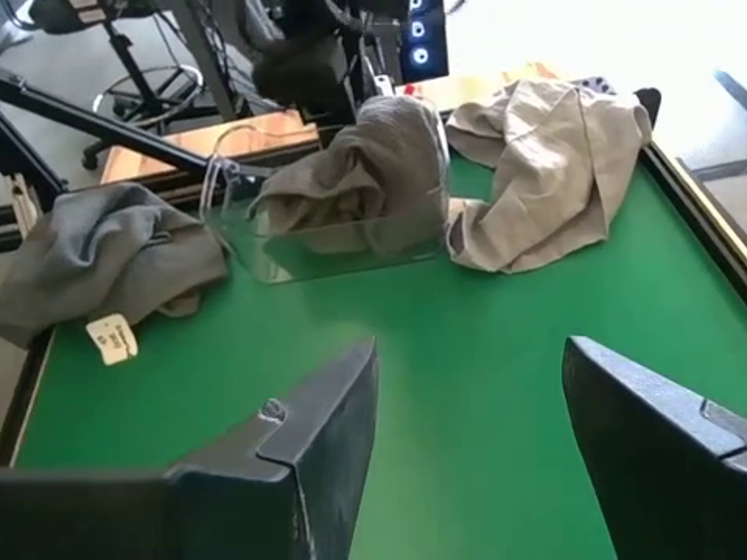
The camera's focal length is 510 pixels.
**Check whether the white tag at (111, 332) measures more than 20mm from side to side. (yes/no)**
yes

**How far is it from the grey towel at (117, 255) over to the white tag at (111, 332) in mm? Digits only.**
82

